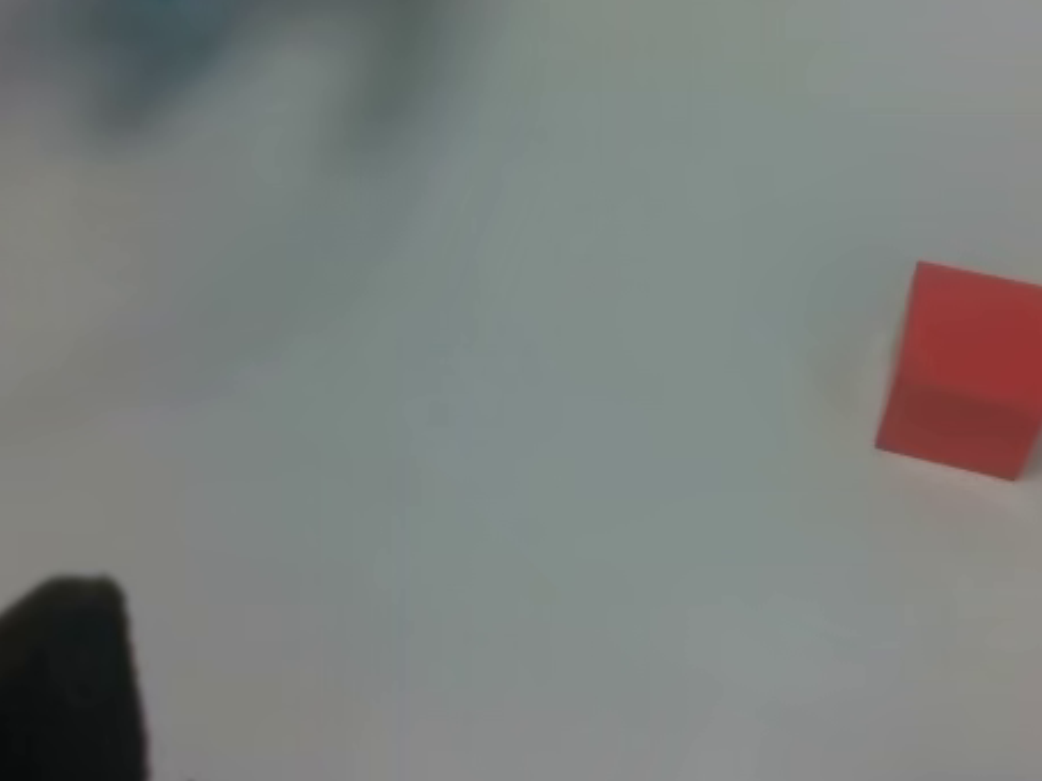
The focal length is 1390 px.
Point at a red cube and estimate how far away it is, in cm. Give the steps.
Pixel: (969, 401)
Opposite edges: (953, 467), (996, 277)
Span in pixels = sqrt((996 - 953)^2 + (467 - 277)^2) = 195 px
Actual span: about 5.5 cm
Distance from the camera = focal length * actual span / span in pixels = 1390 * 5.5 / 195 = 39.2 cm
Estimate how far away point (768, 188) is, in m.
0.47
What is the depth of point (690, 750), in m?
0.35
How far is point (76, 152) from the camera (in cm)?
47.9
